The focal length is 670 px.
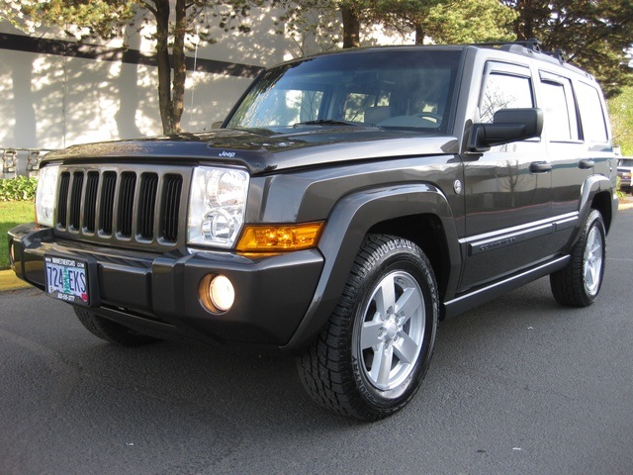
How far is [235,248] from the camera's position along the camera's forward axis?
8.77 ft

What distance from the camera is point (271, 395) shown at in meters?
3.50

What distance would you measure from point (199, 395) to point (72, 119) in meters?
12.9

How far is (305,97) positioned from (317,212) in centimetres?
165

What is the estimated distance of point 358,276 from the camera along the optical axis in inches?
115

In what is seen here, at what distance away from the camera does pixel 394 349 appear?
130 inches

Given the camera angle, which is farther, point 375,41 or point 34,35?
point 375,41

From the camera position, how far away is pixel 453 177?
3.50 metres

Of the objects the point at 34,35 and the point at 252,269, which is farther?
the point at 34,35

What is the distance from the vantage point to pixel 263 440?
2.98 metres

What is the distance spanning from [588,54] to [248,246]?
22.1 m

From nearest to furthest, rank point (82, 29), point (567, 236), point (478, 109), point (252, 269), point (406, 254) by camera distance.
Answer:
point (252, 269) → point (406, 254) → point (478, 109) → point (567, 236) → point (82, 29)

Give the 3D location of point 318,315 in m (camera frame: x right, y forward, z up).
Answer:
(0.01, 2.77, -0.32)

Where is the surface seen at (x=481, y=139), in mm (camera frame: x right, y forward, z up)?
(895, 3641, 535)

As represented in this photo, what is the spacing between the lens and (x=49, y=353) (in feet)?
13.5

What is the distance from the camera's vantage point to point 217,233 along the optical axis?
273 centimetres

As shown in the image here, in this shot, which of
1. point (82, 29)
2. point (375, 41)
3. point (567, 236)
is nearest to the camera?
point (567, 236)

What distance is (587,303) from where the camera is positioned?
5512mm

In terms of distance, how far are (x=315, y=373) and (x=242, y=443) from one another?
44 cm

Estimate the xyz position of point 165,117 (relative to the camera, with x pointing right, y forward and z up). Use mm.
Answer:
(-3056, 13570, 2435)

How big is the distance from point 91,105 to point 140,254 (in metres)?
13.4

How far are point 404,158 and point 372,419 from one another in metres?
1.24
